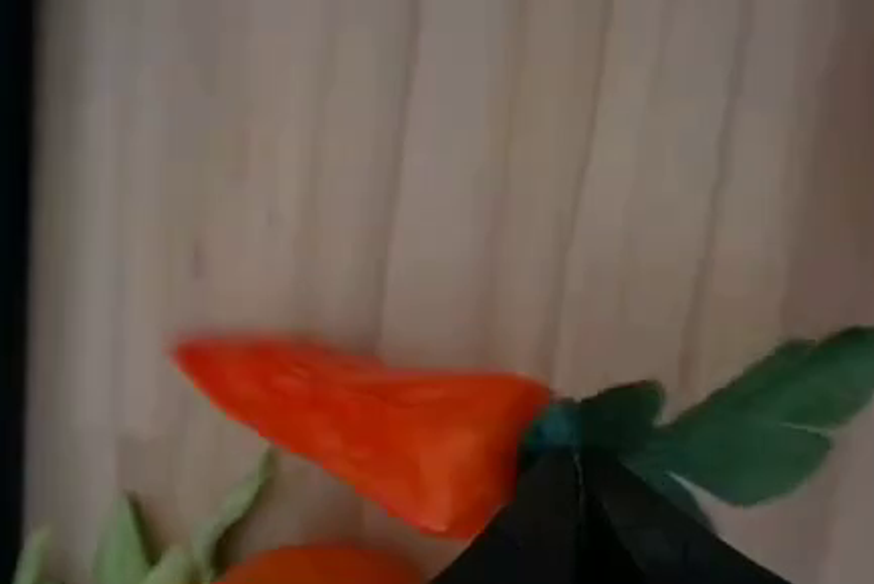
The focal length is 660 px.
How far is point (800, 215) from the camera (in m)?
0.178
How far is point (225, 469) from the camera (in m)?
0.217
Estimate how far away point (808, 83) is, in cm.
17.3
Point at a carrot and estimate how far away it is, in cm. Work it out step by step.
Pixel: (336, 574)
Edges: (227, 573), (421, 576)
Span in pixels = √((421 − 227)² + (576 − 573)²) = 194 px
Actual span ≈ 5.2 cm
Depth = focal length × actual span / span in pixels = 660 × 5.2 / 194 = 17.7 cm
